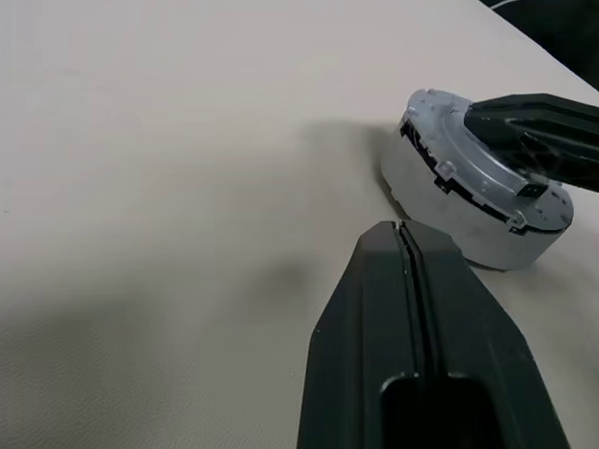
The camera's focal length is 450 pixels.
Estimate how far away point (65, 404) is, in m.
0.103
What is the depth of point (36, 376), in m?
0.104
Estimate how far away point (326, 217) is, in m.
0.195
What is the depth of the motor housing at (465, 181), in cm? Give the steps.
Actual size ≈ 9.0 cm
Edges: (400, 121), (541, 253)
Size in pixels = √((541 - 400)² + (253 - 121)²) = 193 px
Depth = focal length · actual size / size in pixels = 450 · 9.0 / 193 = 21.0 cm
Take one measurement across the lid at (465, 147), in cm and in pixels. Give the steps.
Actual size ≈ 8.9 cm
Edges: (411, 97), (553, 230)
Size in pixels = √((553 - 411)² + (230 - 97)²) = 195 px
